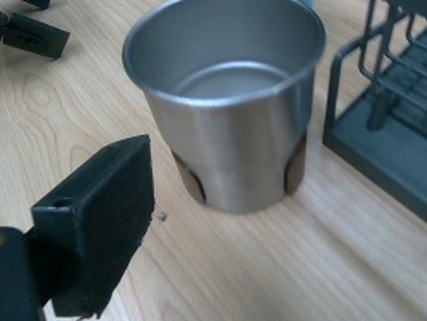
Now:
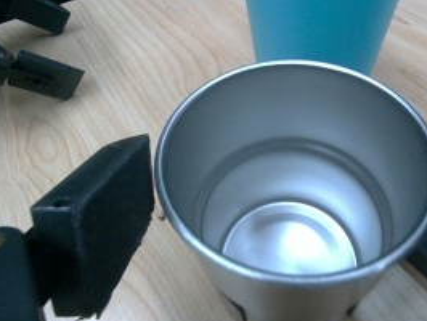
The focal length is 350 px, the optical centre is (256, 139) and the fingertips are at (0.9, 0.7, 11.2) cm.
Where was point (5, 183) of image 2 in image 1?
[6, 124]
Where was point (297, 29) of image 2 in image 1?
out of view
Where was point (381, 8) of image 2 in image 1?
out of view
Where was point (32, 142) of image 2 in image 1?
[27, 92]
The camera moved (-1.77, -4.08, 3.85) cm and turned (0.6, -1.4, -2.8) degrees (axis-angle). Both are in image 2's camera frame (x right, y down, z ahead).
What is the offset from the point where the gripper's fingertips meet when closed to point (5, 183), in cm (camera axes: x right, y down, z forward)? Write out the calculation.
Same point in image 1: (6, 124)
Lens distortion: small
With the camera's turn undone = (6, 124) rotated by (-0.6, 1.4, 2.8) degrees = (20, 116)
Disparity in y = 116 − 183 = -67 px
Pixels from centre = 116 − 139 = -23 px
Depth = (focal length × move down − pixels from centre × move ahead) ÷ disparity = (350 × (-4.08) − (-23) × 3.85) ÷ (-67) = (-1428 − (-88.55)) ÷ (-67) = -1339.45 ÷ (-67) = 20.0 cm
Right of the camera ≈ -14.5 cm
Down from the camera ≈ 2.6 cm
From the fingertips = (right, down, depth) − fingertips = (-14.5, 2.6, 20.0) − (0.9, 0.7, 11.2) = (-15.4, 1.9, 8.8) cm
Between the fingers? no
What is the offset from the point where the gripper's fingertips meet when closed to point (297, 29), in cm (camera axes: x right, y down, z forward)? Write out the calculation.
Same point in image 1: out of view, so can't triangulate
Depth by eye ≈ 14.9 cm
Right of the camera = (x − centre x) × depth ÷ focal length = (297 − 256) × 14.9 ÷ 350 = 1.7 cm
Down from the camera = (y − centre y) × depth ÷ focal length = (29 − 139) × 14.9 ÷ 350 = -4.7 cm
From the fingertips = (right, down, depth) − fingertips = (1.7, -4.7, 14.9) − (0.9, 0.7, 11.2) = (0.8, -5.4, 3.7) cm
Between the fingers? no
